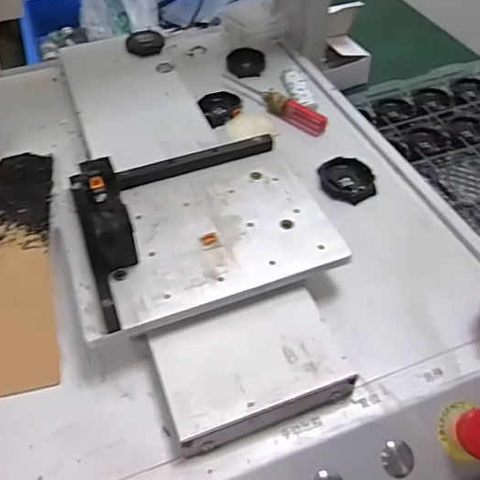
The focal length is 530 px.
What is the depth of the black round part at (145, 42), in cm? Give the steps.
Opposite edges: (124, 43), (165, 43)
Real span parallel to the image plane ≈ 4.9 cm
Span in pixels = 165 − 124 = 41 px
Depth = focal length × real span ÷ span in pixels = 530 × 4.9 ÷ 41 = 63.3 cm
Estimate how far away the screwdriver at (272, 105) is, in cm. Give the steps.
Opposite edges: (223, 74), (326, 129)
Real span parallel to the image plane ≈ 12.7 cm
Span in pixels = √((326 − 223)² + (129 − 74)²) = 117 px
Depth = focal length × real span ÷ span in pixels = 530 × 12.7 ÷ 117 = 57.5 cm
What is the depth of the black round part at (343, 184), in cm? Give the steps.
Opposite edges: (318, 181), (375, 181)
Real span parallel to the image plane ≈ 5.3 cm
Span in pixels = 375 − 318 = 57 px
Depth = focal length × real span ÷ span in pixels = 530 × 5.3 ÷ 57 = 49.3 cm
